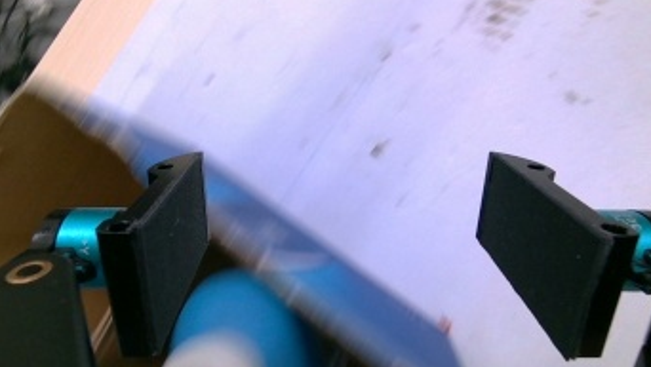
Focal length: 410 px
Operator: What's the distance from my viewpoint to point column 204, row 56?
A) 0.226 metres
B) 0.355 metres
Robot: B)
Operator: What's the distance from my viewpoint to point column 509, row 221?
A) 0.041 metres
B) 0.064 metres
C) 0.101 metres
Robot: C)
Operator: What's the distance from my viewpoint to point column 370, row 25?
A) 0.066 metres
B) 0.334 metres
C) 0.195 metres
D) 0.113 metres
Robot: B)
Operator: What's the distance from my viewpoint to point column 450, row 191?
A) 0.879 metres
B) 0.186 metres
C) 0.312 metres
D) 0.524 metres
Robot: C)
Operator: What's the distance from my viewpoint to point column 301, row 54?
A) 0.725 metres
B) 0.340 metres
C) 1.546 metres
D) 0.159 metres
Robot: B)
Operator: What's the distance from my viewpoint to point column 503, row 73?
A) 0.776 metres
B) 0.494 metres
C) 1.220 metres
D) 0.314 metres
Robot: D)
